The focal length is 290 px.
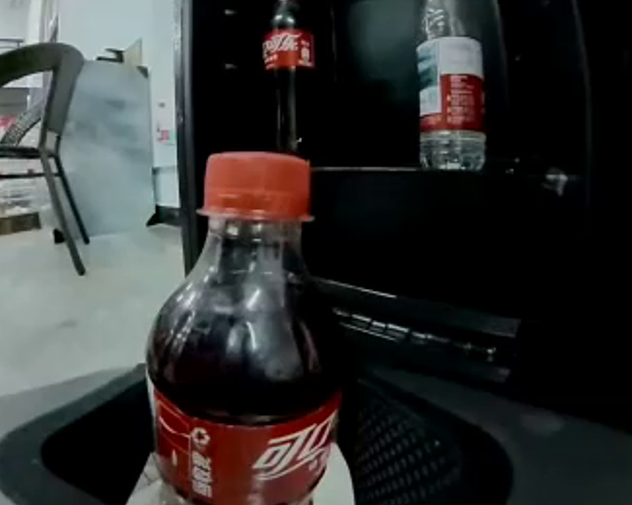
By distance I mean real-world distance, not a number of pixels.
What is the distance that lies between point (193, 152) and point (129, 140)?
4.068ft

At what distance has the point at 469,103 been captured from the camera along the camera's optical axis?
0.251m

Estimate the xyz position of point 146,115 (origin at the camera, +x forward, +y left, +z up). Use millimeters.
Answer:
(1210, 829, 698)

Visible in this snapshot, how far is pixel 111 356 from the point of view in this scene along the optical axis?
369 millimetres

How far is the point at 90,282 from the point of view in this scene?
61.5 cm

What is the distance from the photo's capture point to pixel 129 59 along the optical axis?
121.0 cm

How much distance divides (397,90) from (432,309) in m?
0.378

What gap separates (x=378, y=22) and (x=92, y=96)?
124.3 centimetres

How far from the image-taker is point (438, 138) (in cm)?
27.3

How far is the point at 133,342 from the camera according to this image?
411 millimetres

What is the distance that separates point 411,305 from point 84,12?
122.00 inches

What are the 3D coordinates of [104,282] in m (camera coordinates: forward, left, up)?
(0.628, 0.541, -0.089)

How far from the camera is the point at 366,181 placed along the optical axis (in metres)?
0.253

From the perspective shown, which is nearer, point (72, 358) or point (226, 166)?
point (226, 166)

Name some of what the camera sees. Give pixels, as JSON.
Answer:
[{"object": "soda bottle", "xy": [245, 379]}, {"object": "fridge", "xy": [457, 243]}]

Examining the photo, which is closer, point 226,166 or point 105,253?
point 226,166

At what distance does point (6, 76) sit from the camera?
382 mm

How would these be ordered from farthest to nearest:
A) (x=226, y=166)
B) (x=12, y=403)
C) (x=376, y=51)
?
1. (x=376, y=51)
2. (x=12, y=403)
3. (x=226, y=166)
